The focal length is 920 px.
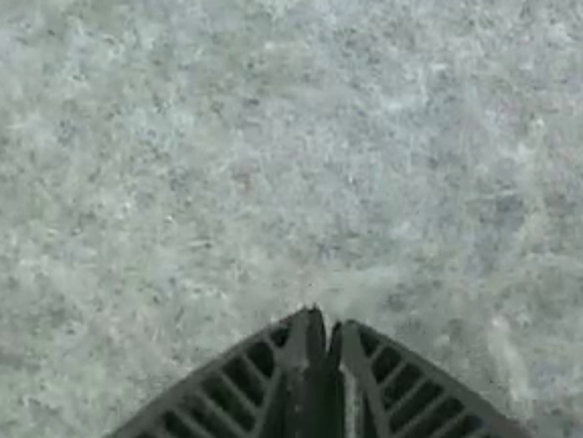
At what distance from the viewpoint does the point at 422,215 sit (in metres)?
0.184

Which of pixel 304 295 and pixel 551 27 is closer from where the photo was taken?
pixel 304 295

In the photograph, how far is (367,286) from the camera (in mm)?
177

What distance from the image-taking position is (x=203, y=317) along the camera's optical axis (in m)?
0.171

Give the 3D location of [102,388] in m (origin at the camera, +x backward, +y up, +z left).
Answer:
(-0.164, -0.029, 0.033)

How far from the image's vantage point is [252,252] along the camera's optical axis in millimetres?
176

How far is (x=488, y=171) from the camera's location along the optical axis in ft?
0.621

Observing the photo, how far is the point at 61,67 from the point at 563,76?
0.351 ft

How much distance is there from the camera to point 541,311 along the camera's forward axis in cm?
18.0

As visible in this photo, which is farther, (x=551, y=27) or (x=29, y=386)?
(x=551, y=27)

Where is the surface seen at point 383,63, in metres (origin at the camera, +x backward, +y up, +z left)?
(-0.195, 0.033, -0.020)

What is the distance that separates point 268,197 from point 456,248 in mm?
39

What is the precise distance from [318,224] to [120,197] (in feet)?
0.124

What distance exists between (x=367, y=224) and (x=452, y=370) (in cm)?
3.3

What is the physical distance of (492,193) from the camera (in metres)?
0.188

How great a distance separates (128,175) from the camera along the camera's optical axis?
0.584 feet

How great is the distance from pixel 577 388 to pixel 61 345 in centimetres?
9.6

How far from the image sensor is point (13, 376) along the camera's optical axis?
6.42 inches

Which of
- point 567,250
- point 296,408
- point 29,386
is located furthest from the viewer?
point 567,250

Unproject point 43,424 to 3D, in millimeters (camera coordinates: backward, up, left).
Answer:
(-161, -34, 41)

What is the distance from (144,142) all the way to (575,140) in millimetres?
91

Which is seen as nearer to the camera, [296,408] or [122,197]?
[296,408]

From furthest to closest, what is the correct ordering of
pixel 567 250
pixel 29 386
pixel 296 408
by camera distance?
pixel 567 250 > pixel 29 386 > pixel 296 408
